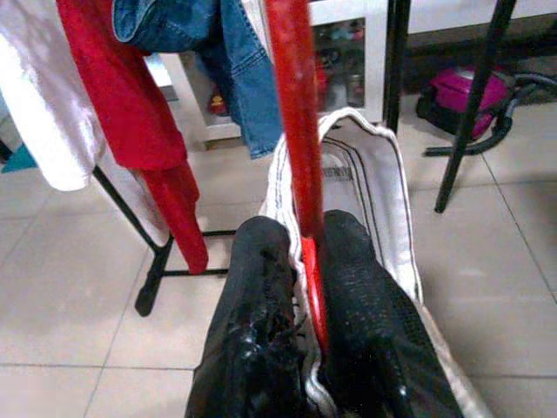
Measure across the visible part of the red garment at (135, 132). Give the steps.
Real size ~ 10.8 cm
Endpoints: (110, 144), (172, 116)
Size in pixels = sqrt((172 - 110)**2 + (144 - 116)**2) = 68 px
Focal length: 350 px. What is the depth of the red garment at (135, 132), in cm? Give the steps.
Depth = focal length * real size / size in pixels = 350 * 10.8 / 68 = 55.6 cm
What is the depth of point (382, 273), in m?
0.07
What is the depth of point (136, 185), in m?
0.86
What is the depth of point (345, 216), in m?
0.09
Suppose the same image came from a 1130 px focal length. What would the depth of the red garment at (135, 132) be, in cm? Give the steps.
Depth = focal length * real size / size in pixels = 1130 * 10.8 / 68 = 179.5 cm
